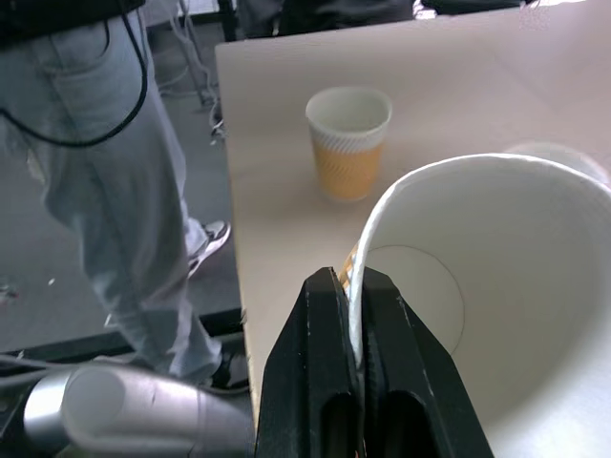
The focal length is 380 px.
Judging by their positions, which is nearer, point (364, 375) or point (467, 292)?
point (364, 375)

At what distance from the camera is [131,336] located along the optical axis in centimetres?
81.2

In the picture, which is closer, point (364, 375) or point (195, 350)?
point (364, 375)

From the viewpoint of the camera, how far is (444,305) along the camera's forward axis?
0.140m

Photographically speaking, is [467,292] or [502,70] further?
[502,70]

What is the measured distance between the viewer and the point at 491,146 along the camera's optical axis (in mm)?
402

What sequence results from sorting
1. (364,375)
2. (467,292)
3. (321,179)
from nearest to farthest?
(364,375) → (467,292) → (321,179)

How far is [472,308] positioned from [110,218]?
1.908ft

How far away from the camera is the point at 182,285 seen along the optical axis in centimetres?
80.3

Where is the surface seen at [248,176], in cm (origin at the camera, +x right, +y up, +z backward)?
(-5.4, 5.3, -37.8)

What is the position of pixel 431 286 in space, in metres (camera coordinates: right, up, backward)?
(0.047, -0.021, -0.139)

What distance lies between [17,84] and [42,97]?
0.025m

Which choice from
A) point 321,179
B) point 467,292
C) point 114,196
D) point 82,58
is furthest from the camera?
point 114,196

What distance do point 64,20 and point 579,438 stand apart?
1.646 ft

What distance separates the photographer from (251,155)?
0.400 metres

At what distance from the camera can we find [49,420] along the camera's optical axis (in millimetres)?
329

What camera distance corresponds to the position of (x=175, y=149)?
66.1 centimetres

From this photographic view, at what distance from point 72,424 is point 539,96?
0.613 metres

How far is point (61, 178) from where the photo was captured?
0.512 m

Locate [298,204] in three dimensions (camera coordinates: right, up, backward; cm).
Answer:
(-0.4, 2.4, -35.3)

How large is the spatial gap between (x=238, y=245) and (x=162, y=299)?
1.695 ft

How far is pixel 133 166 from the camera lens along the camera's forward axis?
55.6cm
